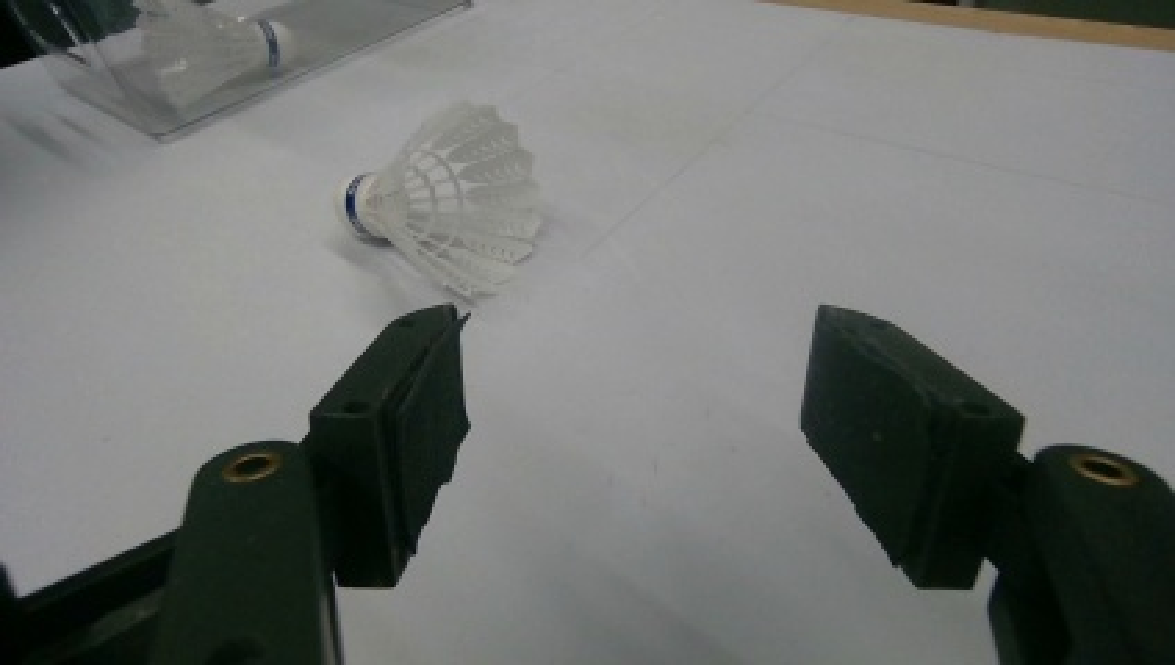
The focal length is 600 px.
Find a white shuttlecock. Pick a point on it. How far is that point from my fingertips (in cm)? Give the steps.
Where the fingertips would meet: at (634, 367), depth ≈ 11.2 cm
White shuttlecock: at (478, 242), depth ≈ 21.2 cm
Ahead = object depth - fingertip depth = 21.2 - 11.2 = 10.0 cm
Right of the fingertips ≈ -4.7 cm
Down from the fingertips ≈ -3.8 cm
Straight-line distance = sqrt(ahead^2 + right^2 + down^2) = sqrt(10.0^2 + (-4.7)^2 + (-3.8)^2) = 11.7 cm
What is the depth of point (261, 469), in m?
0.07
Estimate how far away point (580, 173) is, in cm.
26.8
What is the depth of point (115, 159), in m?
0.32
